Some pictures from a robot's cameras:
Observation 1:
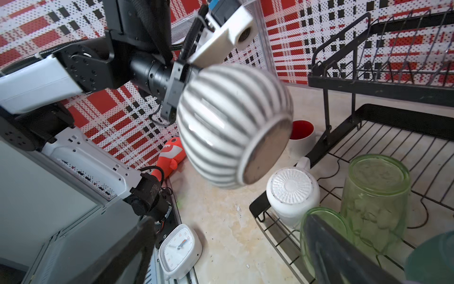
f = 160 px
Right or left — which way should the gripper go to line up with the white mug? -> Right.
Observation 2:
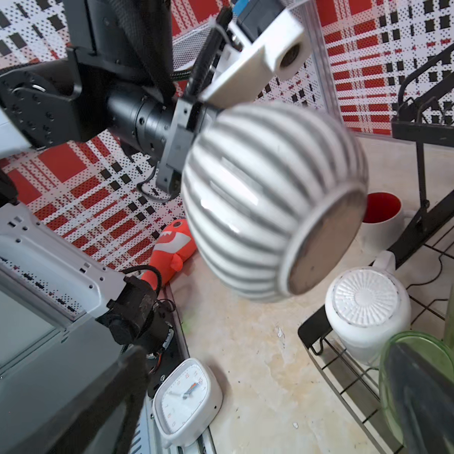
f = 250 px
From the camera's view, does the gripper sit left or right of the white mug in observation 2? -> Left.
